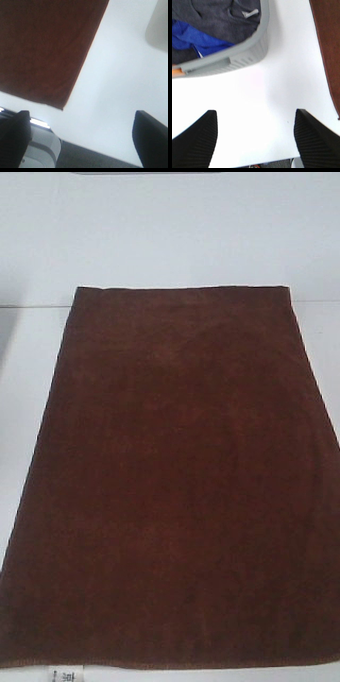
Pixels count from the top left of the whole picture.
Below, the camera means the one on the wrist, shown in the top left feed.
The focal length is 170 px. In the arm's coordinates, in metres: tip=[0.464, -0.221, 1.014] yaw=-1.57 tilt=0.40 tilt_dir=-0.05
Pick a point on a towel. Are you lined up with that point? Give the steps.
Towel: pixel (29, 45)
Where the gripper would land: (76, 96)
Gap right in the picture ≈ -0.104 m
Gap up in the picture ≈ 0.110 m
Picture right, in the arm's axes = (cos(yaw), sin(yaw)) = (cos(-1.57), sin(-1.57)) = (0.001, -1.000)
Picture up, in the arm's axes = (-sin(yaw), cos(yaw)) = (1.000, 0.001)
Move = gap right · picture right + gap up · picture up = -0.104 · (0.001, -1.000) + 0.110 · (1.000, 0.001) = (0.110, 0.104) m
New position = tip + move = (0.464, -0.221) + (0.110, 0.104) = (0.574, -0.117) m
Distance to move = √(0.110² + 0.104²) = 0.151 m
Lined up (within 0.02 m)? 0.151 ≥ 0.02, so no
